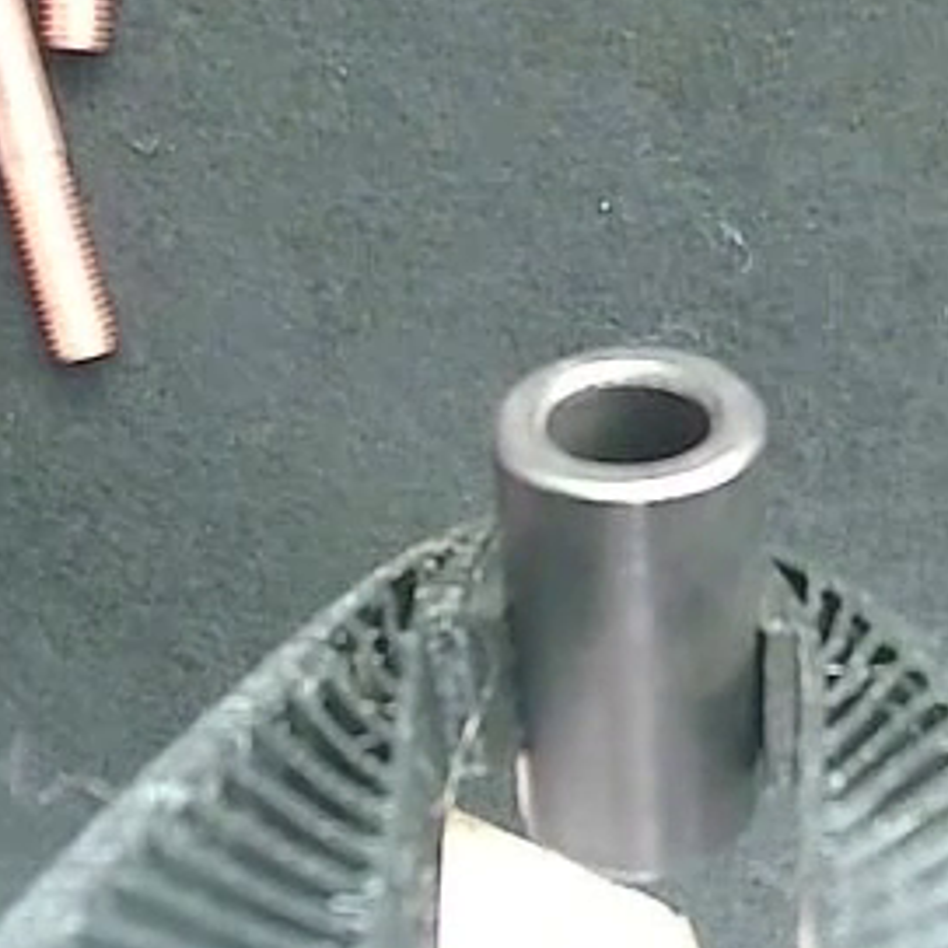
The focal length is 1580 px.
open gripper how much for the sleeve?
19 mm
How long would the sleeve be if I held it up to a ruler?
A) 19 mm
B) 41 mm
B
